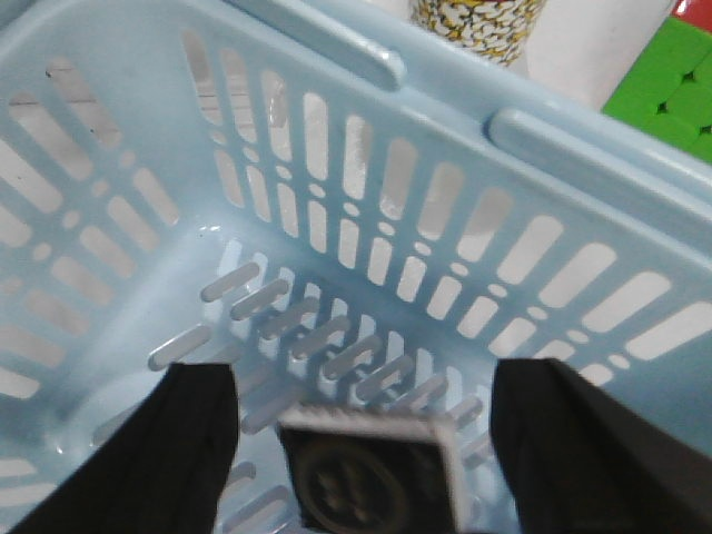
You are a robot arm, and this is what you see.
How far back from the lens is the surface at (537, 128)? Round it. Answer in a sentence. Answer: The z-distance from the camera to the surface at (537, 128) is 16 cm.
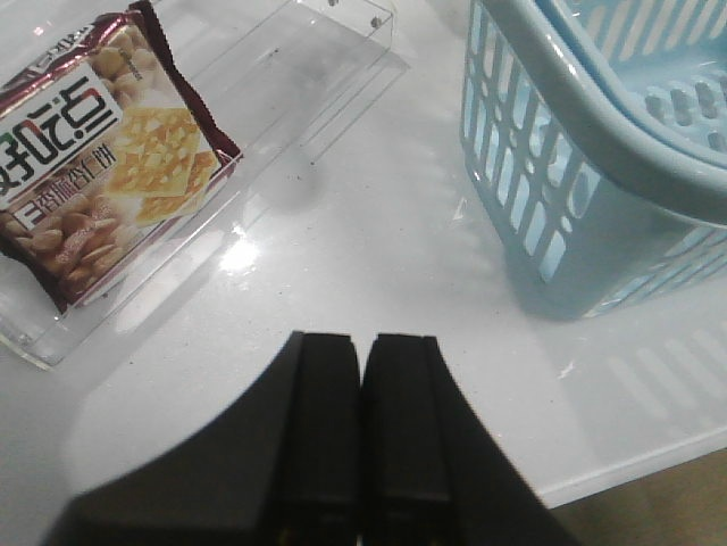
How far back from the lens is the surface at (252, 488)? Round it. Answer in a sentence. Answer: The z-distance from the camera to the surface at (252, 488) is 7 cm.
